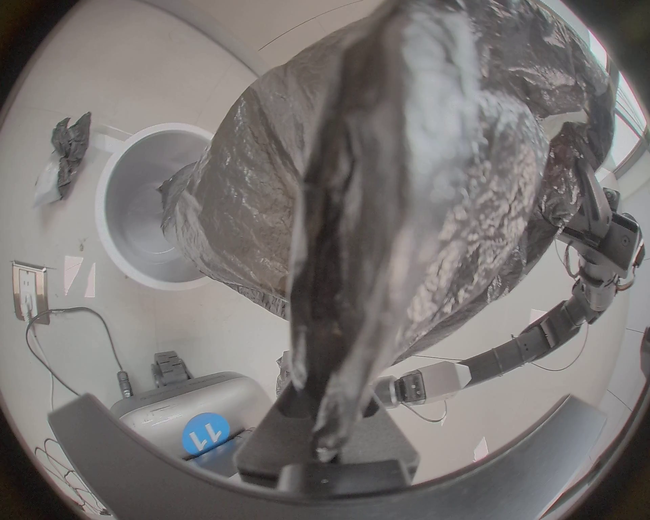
Query: I need the depth offset of the surface at [240, 311] relative to the surface at [172, 293], please.
Result: 196 millimetres.
Query: I need the depth offset of the surface at [236, 313] relative to the surface at [180, 306], please.
Result: 168 millimetres.
Query: I need the depth offset of the surface at [207, 345] relative to the surface at [168, 305], please.
Result: 98 millimetres.
Query: What's the camera's distance to the surface at [173, 334]?
Result: 354 millimetres.
Query: How far is the surface at [240, 311] to the surface at [236, 313]?
Result: 16 millimetres.
